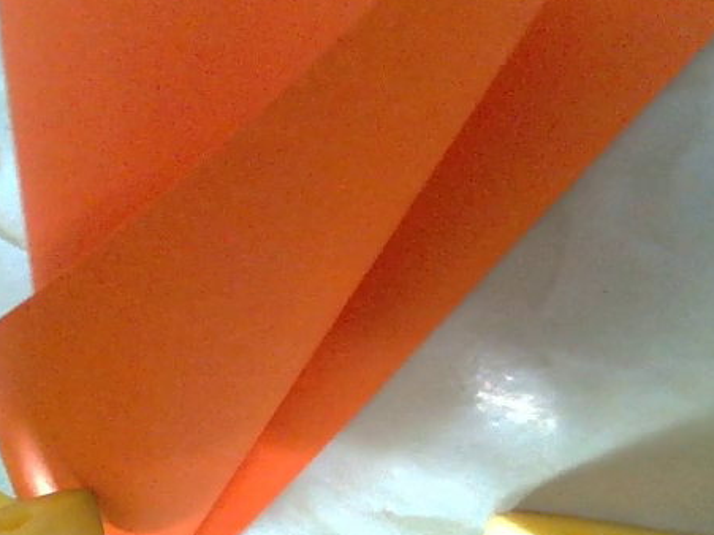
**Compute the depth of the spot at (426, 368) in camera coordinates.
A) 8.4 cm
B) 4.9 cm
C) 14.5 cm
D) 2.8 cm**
A)

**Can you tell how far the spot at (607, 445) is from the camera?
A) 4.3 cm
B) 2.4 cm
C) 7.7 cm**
C)

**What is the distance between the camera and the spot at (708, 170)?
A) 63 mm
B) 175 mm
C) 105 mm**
A)

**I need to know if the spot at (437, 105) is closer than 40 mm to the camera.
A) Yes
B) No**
B)

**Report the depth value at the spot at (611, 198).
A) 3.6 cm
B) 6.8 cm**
B)

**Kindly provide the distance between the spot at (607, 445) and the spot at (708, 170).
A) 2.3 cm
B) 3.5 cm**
B)

